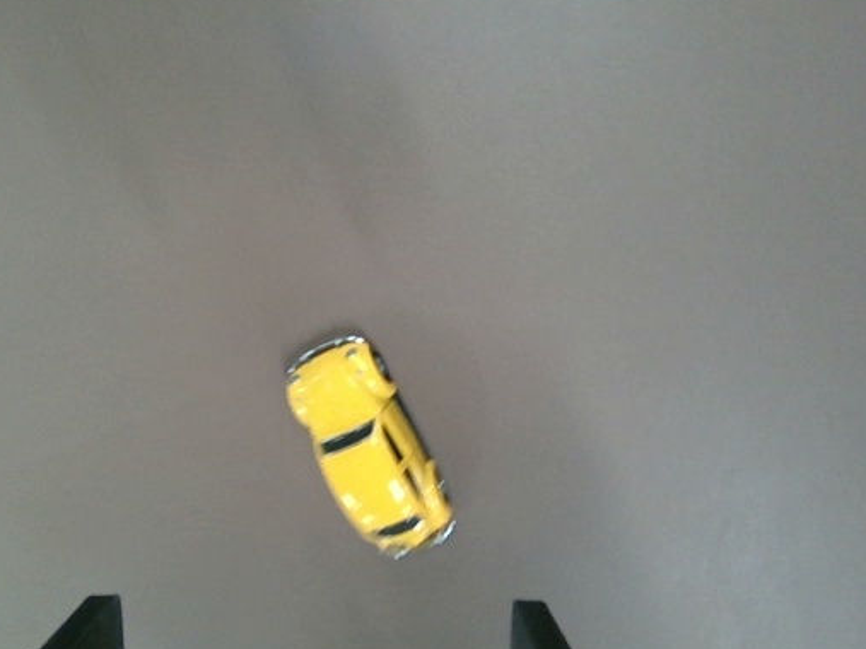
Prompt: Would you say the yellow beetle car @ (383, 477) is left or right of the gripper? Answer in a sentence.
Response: Compared with the jaws, the yellow beetle car @ (383, 477) is off to the right.

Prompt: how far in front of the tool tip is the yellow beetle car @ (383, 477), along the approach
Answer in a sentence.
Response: Projected onto the approach axis, the distance from the fingertips to the yellow beetle car @ (383, 477) comes to 13.5 centimetres.

